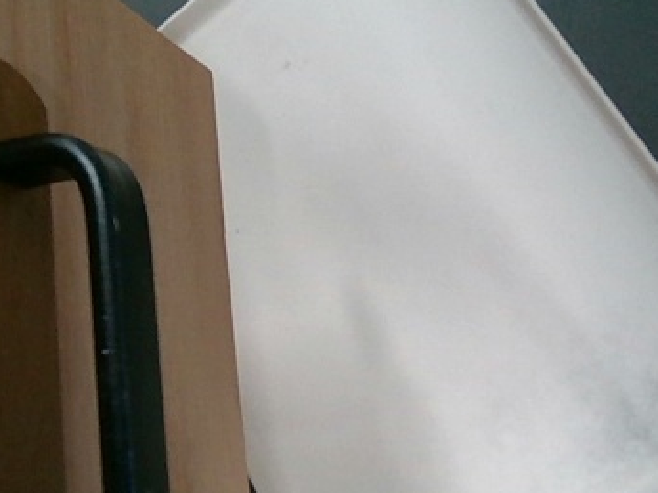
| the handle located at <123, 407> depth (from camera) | 13.2cm |
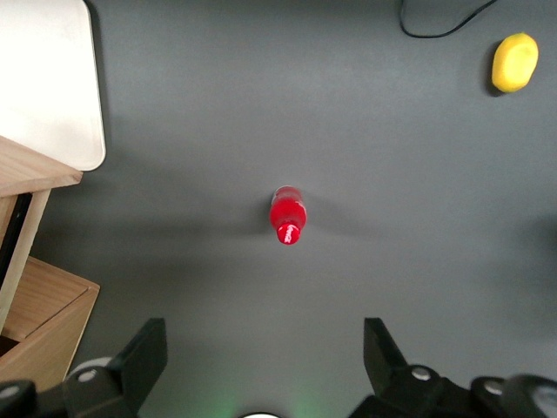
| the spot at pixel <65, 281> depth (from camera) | 58.6cm |
